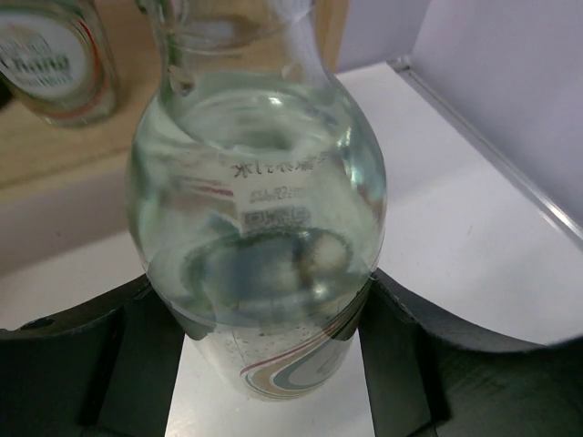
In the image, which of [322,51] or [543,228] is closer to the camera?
[322,51]

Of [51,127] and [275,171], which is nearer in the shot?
[275,171]

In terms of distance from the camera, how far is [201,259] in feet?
0.243

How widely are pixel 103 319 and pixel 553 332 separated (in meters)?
0.498

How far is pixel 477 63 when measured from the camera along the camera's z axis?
0.607 metres

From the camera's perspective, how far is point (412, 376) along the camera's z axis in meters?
0.077

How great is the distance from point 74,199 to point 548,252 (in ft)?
2.078

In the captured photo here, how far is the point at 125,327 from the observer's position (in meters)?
0.082

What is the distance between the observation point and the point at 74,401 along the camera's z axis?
0.065 m

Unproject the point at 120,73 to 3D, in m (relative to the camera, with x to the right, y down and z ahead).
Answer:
(-0.132, -0.115, 0.276)

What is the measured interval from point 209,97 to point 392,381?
8.1 cm

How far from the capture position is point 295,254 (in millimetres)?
73

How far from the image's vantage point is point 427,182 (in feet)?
1.725

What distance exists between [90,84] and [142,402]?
0.200 metres

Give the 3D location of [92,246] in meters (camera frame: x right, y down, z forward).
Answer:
(-0.237, 0.031, 0.425)

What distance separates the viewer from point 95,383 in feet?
0.230

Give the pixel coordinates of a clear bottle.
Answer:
[260,228]

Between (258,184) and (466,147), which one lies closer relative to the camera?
(258,184)
